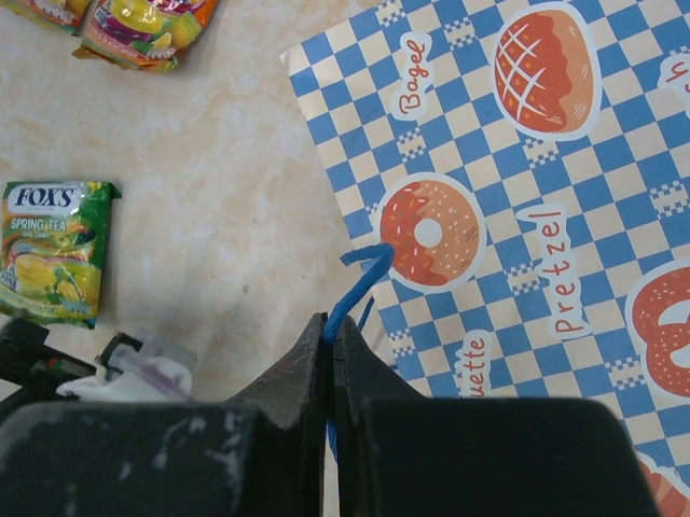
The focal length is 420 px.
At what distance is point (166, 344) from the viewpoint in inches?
11.22

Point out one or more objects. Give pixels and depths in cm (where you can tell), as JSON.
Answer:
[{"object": "green snack", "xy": [54, 251], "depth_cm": 41.3}, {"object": "paper bag", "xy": [518, 215]}, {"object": "counter", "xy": [217, 162], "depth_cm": 39.6}]

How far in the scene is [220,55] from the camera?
1.313 ft

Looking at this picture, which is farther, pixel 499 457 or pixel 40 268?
pixel 40 268

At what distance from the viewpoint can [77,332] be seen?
432mm

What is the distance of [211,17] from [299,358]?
1.369 feet

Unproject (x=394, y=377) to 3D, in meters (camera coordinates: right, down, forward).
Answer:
(0.010, 0.024, 0.087)

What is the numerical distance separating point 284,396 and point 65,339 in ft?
1.504

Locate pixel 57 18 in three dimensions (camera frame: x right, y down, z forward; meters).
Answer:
(-0.295, -0.250, 0.430)

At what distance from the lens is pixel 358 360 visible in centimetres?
9.8

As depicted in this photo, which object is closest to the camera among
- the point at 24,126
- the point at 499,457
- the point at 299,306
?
the point at 499,457

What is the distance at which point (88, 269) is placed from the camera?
407 millimetres

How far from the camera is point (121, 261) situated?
420 millimetres

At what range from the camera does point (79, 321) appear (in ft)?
1.356

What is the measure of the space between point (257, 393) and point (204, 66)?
16.00 inches

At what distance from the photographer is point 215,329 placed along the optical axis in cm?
38.9

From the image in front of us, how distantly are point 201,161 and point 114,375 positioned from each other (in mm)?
216

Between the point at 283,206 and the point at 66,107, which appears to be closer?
the point at 283,206
